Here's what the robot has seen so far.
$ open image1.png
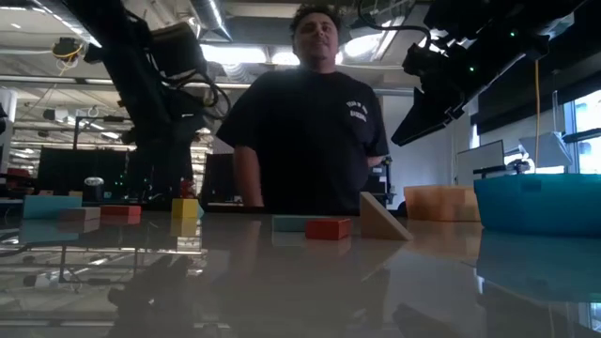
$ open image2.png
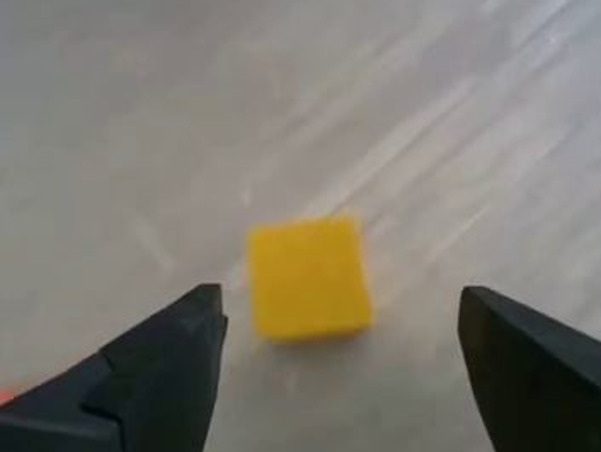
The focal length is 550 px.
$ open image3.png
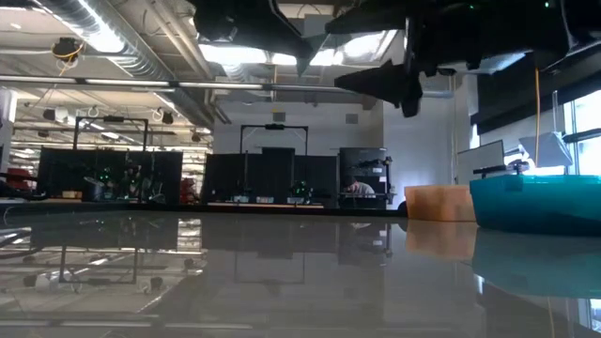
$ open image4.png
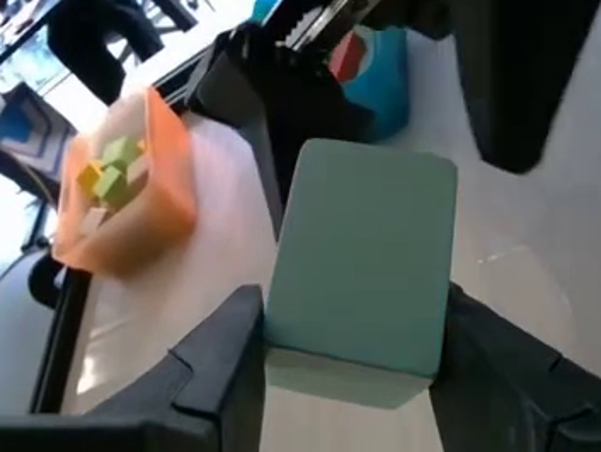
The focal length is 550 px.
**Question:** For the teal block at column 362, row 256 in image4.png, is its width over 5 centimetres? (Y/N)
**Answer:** N

